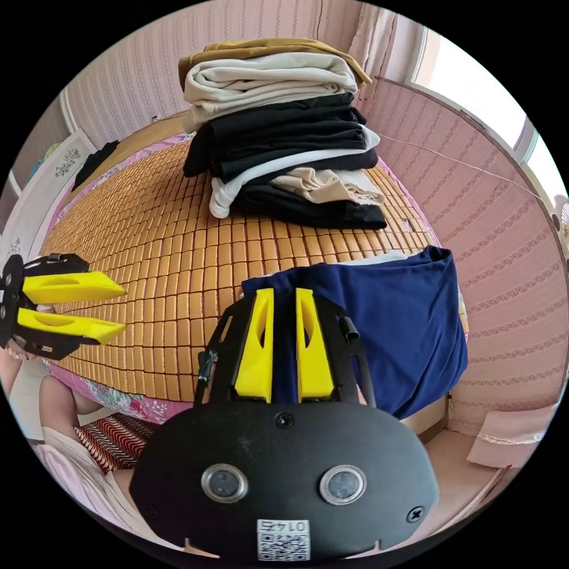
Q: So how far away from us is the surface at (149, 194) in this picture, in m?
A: Looks like 0.351 metres.
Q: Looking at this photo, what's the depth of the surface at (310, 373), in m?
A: Around 0.065 metres.
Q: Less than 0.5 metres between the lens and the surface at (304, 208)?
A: Yes
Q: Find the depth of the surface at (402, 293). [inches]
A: Maybe 7.7 inches.
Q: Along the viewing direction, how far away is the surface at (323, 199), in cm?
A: I'd estimate 24.3 centimetres.
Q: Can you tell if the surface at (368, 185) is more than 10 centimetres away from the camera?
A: Yes
